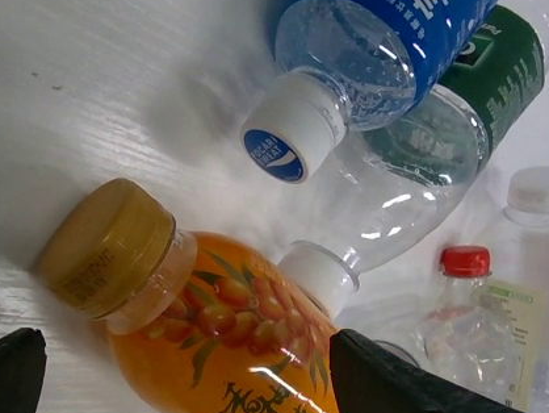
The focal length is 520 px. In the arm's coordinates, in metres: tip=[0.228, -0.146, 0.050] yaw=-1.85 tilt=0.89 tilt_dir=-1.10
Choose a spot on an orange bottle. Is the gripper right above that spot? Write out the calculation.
Orange bottle: pixel (223, 359)
Spot straight below the gripper: (187, 338)
Gap right in the image: about 0.005 m
Gap up in the image: about -0.005 m
Image right, in the arm's axes = (cos(yaw), sin(yaw)) = (cos(-1.85), sin(-1.85)) = (-0.276, -0.961)
Image up, in the arm's axes = (-sin(yaw), cos(yaw)) = (0.961, -0.276)
Move = gap right * image right + gap up * image up = 0.005 * (-0.276, -0.961) + (-0.005) * (0.961, -0.276) = (-0.006, -0.003) m
Goal = tip + move = (0.228, -0.146) + (-0.006, -0.003) = (0.222, -0.149) m
Length of the move = sqrt((-0.006)^2 + (-0.003)^2) = 0.007 m
Lined up (within 0.02 m)? 0.007 < 0.02, so yes
